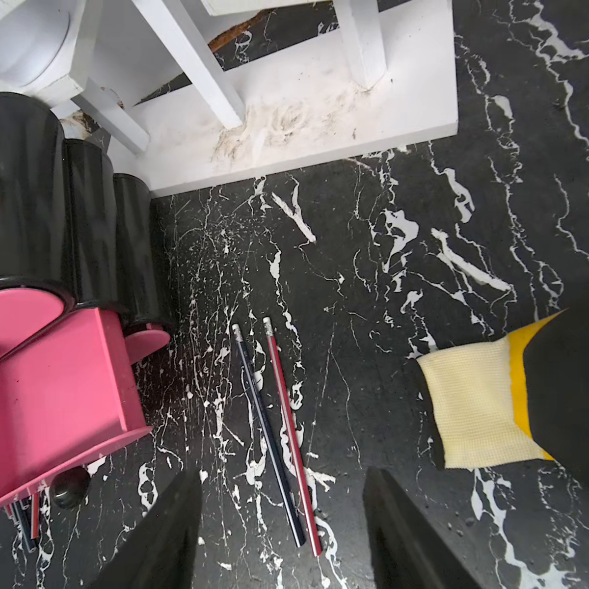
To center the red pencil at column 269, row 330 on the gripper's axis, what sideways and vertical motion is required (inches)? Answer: left 0.6 inches, down 3.2 inches
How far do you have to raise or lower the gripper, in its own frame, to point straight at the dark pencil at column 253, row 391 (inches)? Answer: down 4.9 inches
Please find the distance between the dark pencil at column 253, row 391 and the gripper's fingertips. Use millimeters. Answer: 221 millimeters
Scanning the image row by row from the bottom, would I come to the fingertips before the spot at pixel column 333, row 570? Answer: no
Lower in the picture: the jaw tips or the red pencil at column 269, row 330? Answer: the jaw tips
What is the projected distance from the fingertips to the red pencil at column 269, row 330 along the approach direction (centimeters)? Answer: 21.3 centimeters
